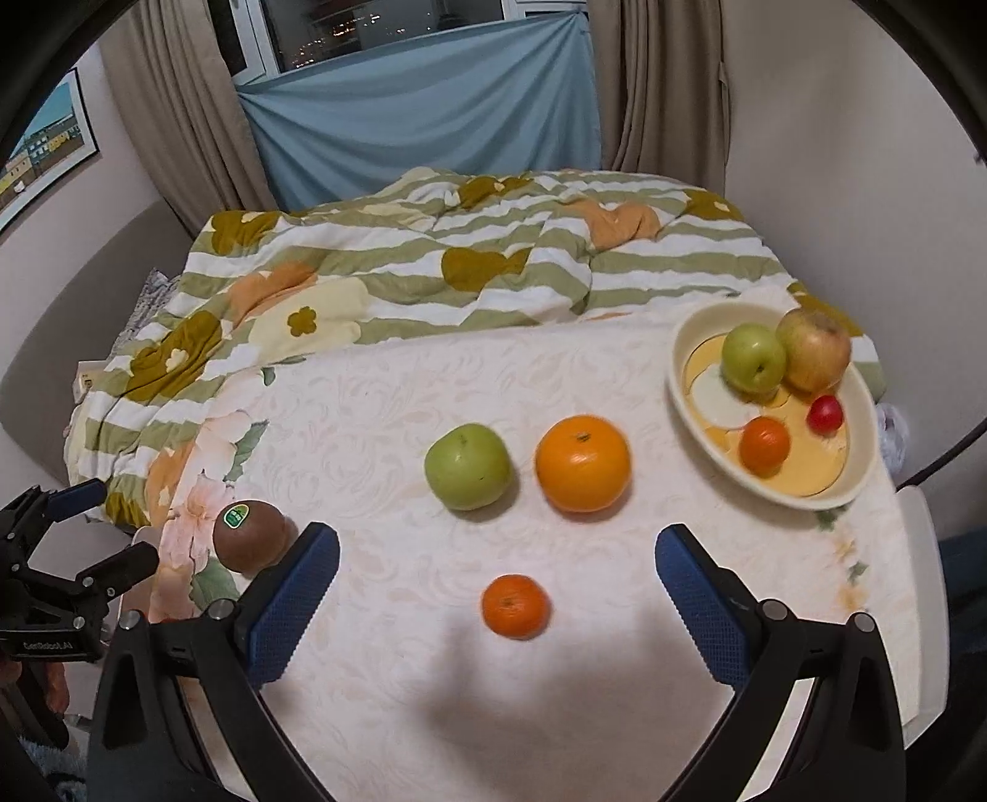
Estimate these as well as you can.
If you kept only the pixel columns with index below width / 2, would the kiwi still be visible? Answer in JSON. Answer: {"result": "yes"}
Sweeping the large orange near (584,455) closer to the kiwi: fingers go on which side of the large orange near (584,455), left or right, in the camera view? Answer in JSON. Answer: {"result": "right"}
